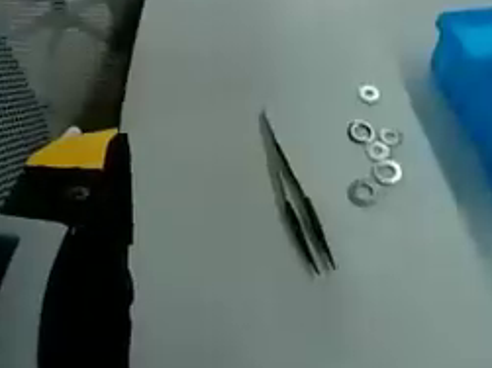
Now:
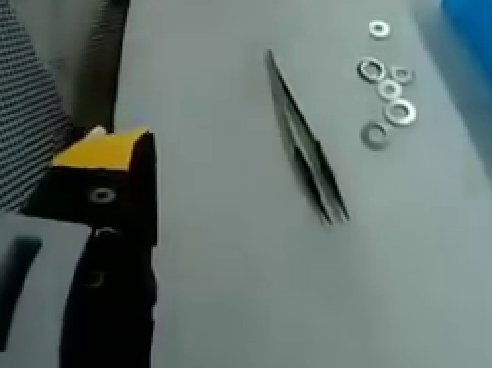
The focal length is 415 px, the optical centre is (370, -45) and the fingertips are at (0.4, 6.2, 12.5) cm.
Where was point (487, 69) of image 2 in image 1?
[473, 131]
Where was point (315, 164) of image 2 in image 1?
[305, 218]
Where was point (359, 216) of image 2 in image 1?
[346, 267]
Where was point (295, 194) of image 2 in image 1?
[284, 246]
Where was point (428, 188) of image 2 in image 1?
[413, 242]
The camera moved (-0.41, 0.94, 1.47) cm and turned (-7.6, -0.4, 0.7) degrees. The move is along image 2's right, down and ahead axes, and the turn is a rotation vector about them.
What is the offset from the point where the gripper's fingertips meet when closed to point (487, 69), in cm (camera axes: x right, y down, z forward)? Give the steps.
In image 1: (473, 131)
Lens distortion: too large to triangulate
Depth by eye ≈ 27.4 cm
Right of the camera ≈ 8.2 cm
Down from the camera ≈ 7.9 cm
From the fingertips = (right, down, depth) − fingertips = (8.2, 7.9, 27.4) − (0.4, 6.2, 12.5) = (7.8, 1.7, 14.9) cm
If I closed now, would that point be between the fingertips? no
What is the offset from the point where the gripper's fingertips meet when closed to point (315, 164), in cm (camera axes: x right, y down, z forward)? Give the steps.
In image 1: (305, 218)
Lens distortion: too large to triangulate
Depth by eye ≈ 20.9 cm
Right of the camera ≈ -3.0 cm
Down from the camera ≈ 11.6 cm
From the fingertips = (right, down, depth) − fingertips = (-3.0, 11.6, 20.9) − (0.4, 6.2, 12.5) = (-3.4, 5.4, 8.4) cm
If I closed now, would that point be between the fingertips? no
